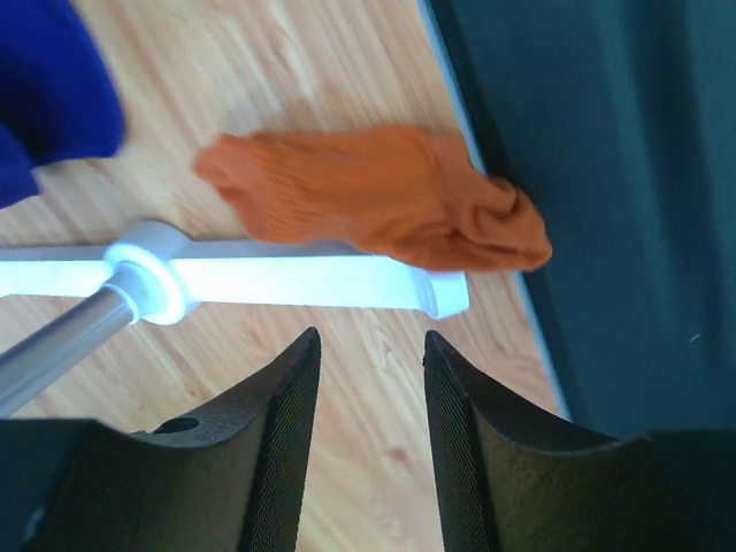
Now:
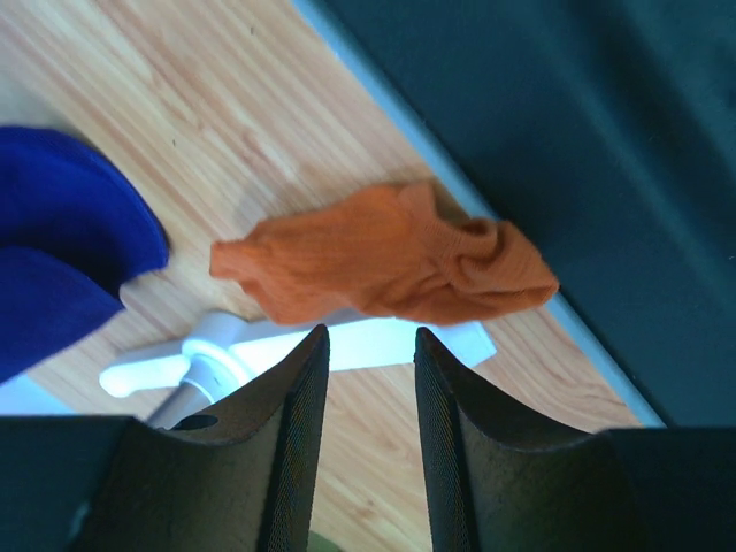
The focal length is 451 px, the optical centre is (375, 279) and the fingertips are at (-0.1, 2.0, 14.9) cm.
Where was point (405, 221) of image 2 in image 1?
[430, 163]
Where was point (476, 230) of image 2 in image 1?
[500, 186]
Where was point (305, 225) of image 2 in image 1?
[321, 143]
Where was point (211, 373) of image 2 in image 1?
[140, 284]
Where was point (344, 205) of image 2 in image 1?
[365, 134]
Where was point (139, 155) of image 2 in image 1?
[126, 21]
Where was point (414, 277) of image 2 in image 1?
[421, 220]
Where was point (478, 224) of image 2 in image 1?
[500, 182]
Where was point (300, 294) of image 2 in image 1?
[300, 212]
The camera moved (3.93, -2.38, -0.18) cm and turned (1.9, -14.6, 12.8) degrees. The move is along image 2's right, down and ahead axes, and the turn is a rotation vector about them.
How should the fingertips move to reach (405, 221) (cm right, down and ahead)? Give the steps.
In image 1: (430, 163)
Lens distortion: small
Without the rotation = (430, 163) rotated by (-1.9, 14.6, -12.8) degrees = (523, 150)
Shift in x = 523 - 405 = 118 px
Pixels from centre = 523 - 375 = 148 px
Depth = (focal length * move right - pixels from centre * move ahead) / shift = (451 * 3.93 - 148 * (-0.18)) / 118 = (1772.43 - (-26.64)) / 118 = 1799.07 / 118 = 15.2 cm
Right of the camera = (x - centre x) * depth / focal length = (405 - 375) * 15.2 / 451 = 1.0 cm
Down from the camera = (y - centre y) * depth / focal length = (221 - 279) * 15.2 / 451 = -2.0 cm
Offset = (right, down, depth) - fingertips = (1.0, -2.0, 15.2) - (-0.1, 2.0, 14.9) = (1.1, -4.0, 0.3) cm
Would closing now pinch that exact spot? no
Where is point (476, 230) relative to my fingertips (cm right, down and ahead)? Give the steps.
In image 1: (500, 186)
Lens distortion: small
Without the rotation = (500, 186) rotated by (-1.9, 14.6, -12.8) degrees = (608, 151)
Shift in x = 608 - 476 = 132 px
Pixels from centre = 608 - 375 = 233 px
Depth = (focal length * move right - pixels from centre * move ahead) / shift = (451 * 3.93 - 233 * (-0.18)) / 132 = (1772.43 - (-41.94)) / 132 = 1814.37 / 132 = 13.7 cm
Right of the camera = (x - centre x) * depth / focal length = (476 - 375) * 13.7 / 451 = 3.1 cm
Down from the camera = (y - centre y) * depth / focal length = (230 - 279) * 13.7 / 451 = -1.5 cm
Offset = (right, down, depth) - fingertips = (3.1, -1.5, 13.7) - (-0.1, 2.0, 14.9) = (3.2, -3.5, -1.2) cm
Would closing now pinch that exact spot? no
